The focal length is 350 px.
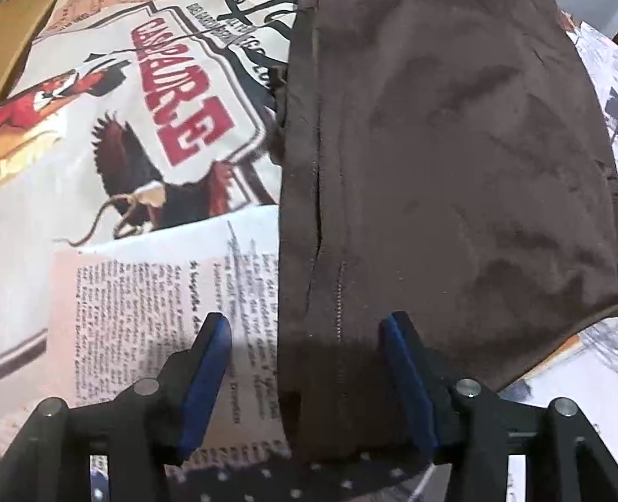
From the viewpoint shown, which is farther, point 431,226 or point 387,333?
point 431,226

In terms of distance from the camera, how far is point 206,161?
0.159 m

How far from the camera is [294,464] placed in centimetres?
9.9

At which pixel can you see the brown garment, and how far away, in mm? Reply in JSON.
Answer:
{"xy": [442, 164], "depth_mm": 149}

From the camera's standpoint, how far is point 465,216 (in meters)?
0.139

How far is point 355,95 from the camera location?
0.159m

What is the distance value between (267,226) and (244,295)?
3.2cm

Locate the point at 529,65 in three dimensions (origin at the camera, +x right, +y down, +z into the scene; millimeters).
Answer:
(161, -132, 186)

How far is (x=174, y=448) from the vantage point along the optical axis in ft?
0.206

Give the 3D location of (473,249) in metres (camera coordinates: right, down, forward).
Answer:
(0.069, 0.000, 0.134)

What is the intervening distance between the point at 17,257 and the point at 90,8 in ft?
1.104

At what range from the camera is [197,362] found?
8.8 centimetres

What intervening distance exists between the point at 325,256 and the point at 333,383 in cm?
4.8

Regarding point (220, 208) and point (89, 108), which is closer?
point (220, 208)

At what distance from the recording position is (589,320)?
113 millimetres

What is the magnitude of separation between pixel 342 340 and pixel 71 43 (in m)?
0.384

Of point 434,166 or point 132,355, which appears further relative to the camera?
point 434,166

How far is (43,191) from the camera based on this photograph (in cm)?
15.4
